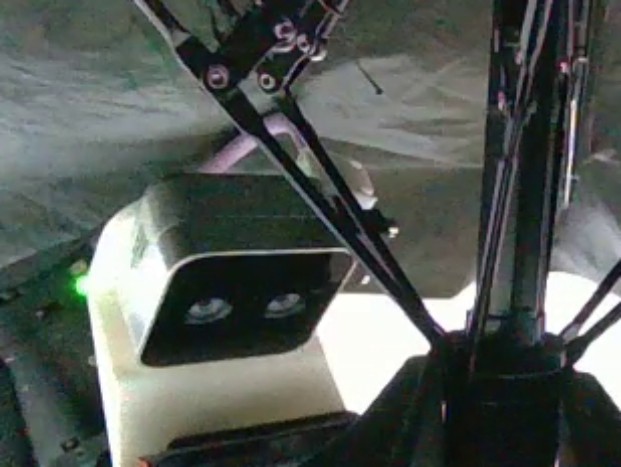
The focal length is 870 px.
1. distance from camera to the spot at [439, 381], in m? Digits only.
0.132
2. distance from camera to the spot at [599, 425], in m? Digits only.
0.104
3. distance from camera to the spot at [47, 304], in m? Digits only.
0.256
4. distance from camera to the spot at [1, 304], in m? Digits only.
0.254
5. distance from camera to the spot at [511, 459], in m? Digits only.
0.128
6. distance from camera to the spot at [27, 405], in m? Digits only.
0.254
